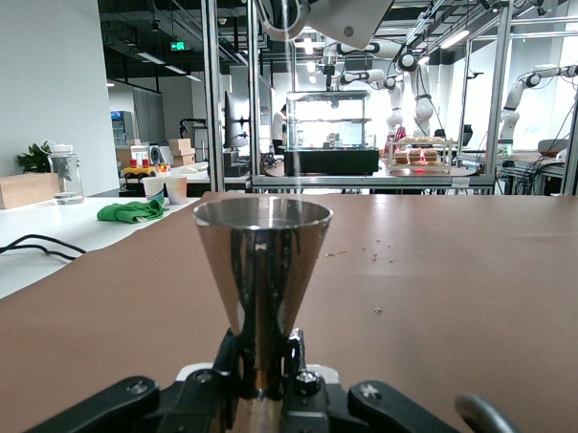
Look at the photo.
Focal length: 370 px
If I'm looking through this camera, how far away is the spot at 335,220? 89.1 centimetres
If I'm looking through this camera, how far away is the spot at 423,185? 181.0 centimetres
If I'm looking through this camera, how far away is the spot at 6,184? 115.3 centimetres
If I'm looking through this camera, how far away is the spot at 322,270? 56.1 centimetres
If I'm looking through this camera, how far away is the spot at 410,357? 33.5 centimetres
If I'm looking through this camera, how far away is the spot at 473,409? 22.9 centimetres
